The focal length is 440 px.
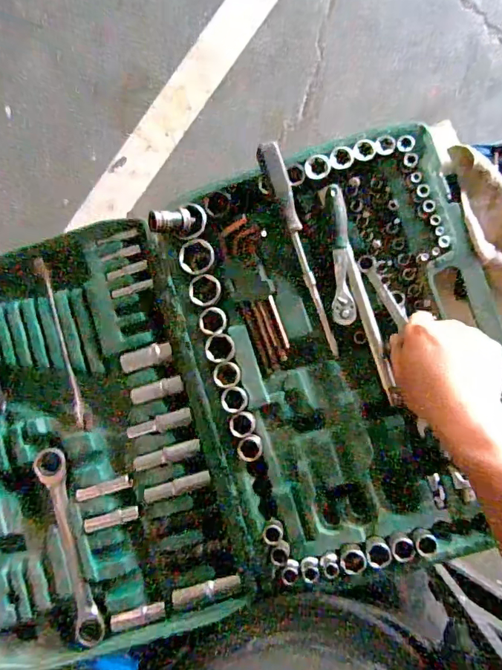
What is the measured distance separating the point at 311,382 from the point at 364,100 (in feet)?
3.508

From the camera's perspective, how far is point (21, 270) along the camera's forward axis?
50.5 centimetres

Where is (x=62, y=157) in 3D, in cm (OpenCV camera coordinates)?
(-54.6, -51.6, 128.8)

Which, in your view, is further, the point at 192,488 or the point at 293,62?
the point at 293,62

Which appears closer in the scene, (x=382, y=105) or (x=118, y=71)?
(x=382, y=105)

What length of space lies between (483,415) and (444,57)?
3.994ft

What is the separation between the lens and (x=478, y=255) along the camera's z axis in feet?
1.488

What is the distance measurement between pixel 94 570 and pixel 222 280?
0.341 m

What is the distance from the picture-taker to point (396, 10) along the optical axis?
1231 millimetres

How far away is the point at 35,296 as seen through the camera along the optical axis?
504 mm

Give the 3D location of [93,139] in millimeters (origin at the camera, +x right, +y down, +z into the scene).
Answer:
(-462, -575, 1305)

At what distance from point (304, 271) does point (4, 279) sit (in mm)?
341

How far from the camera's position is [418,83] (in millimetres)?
1204

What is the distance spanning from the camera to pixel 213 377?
468mm

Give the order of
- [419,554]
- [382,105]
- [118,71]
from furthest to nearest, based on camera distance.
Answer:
1. [118,71]
2. [382,105]
3. [419,554]

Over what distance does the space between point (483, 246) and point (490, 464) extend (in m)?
0.231

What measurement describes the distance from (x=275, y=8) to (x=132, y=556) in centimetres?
141.8

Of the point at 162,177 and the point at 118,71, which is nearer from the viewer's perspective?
the point at 162,177

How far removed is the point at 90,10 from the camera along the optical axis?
135.0cm

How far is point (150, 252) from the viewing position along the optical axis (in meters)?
0.496

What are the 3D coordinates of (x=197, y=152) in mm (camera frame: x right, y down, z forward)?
(-151, -518, 1262)

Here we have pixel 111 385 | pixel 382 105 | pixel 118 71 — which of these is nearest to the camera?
pixel 111 385

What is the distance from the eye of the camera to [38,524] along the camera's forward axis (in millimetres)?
490
